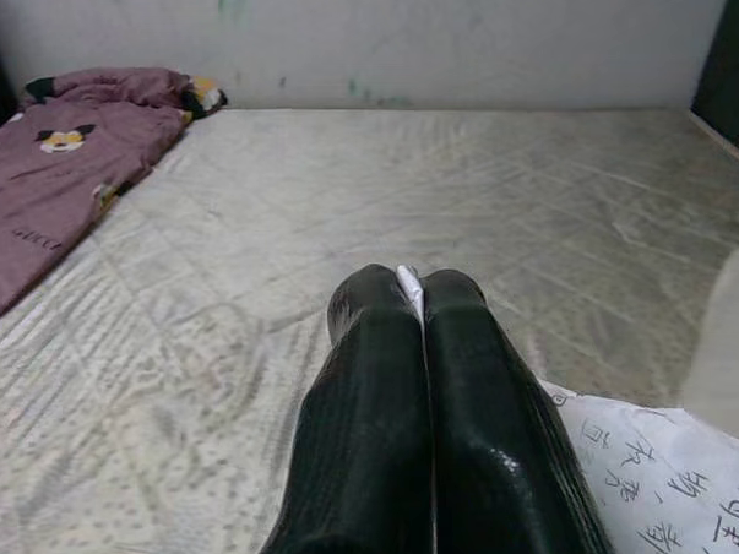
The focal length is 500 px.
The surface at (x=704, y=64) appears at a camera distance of 110.4 cm.
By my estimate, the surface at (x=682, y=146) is 100.2 cm from the camera.
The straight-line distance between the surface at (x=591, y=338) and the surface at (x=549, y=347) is 5.6 cm.
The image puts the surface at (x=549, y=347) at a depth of 59.6 cm.
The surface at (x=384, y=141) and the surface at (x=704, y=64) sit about 74.3 cm from each other.
